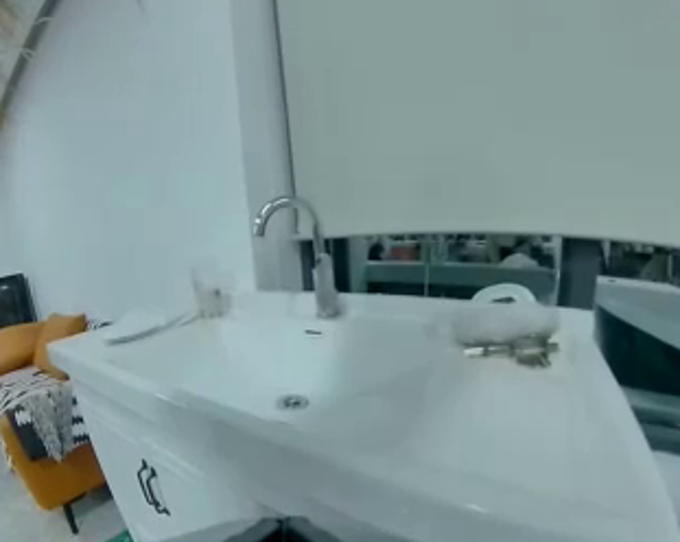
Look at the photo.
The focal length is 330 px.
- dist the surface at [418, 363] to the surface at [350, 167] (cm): 59.2
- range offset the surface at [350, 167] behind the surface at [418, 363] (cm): 40.1
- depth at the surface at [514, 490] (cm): 18.0
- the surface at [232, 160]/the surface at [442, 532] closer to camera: surface at [442, 532]
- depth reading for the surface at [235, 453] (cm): 26.6
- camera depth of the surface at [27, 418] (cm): 67.7
